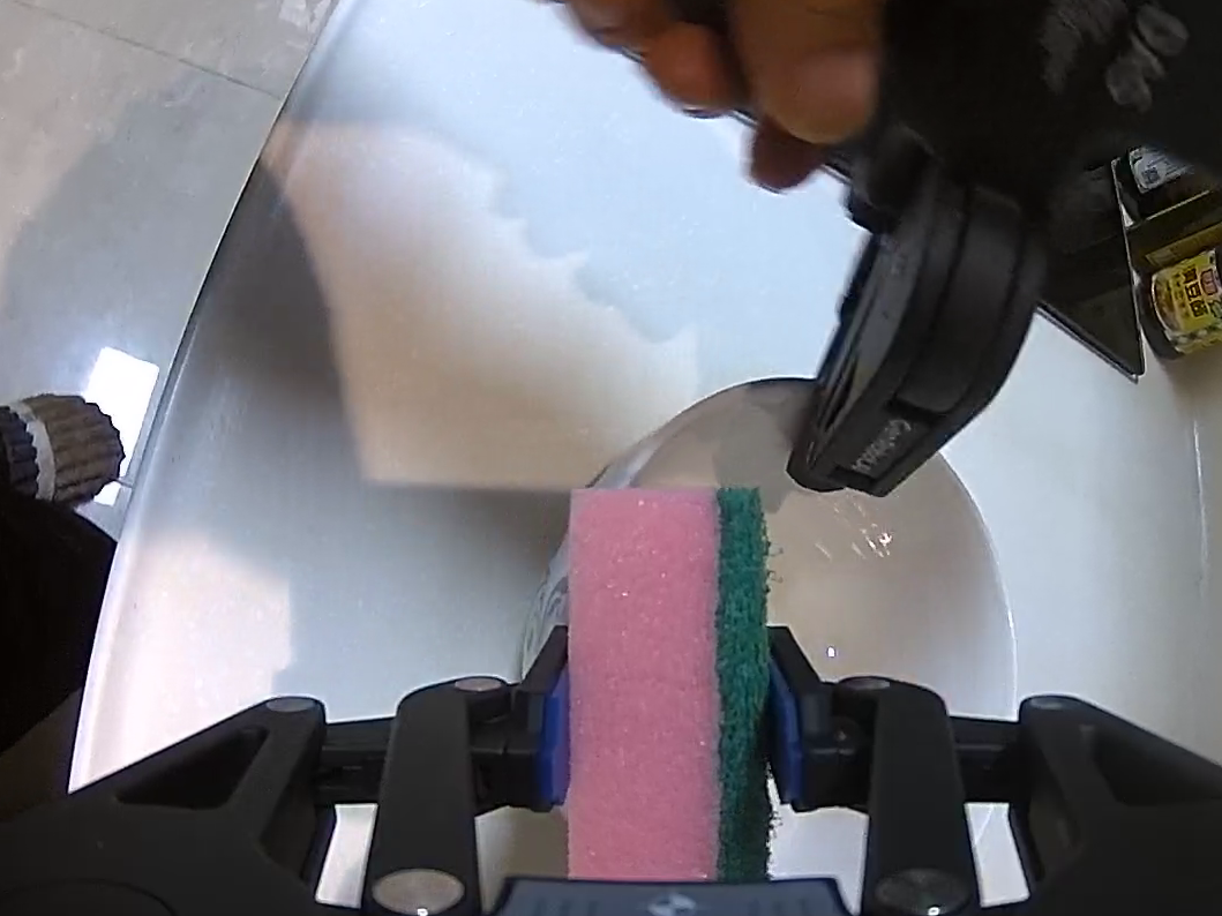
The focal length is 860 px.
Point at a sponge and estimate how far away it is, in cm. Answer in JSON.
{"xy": [660, 665], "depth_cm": 11.4}
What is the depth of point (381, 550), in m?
0.19
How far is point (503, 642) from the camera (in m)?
0.20
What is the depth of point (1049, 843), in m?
0.07
